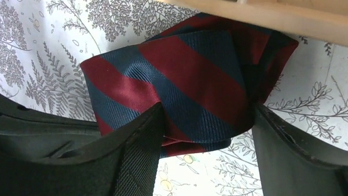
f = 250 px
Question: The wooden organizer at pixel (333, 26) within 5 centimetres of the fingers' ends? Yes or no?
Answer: No.

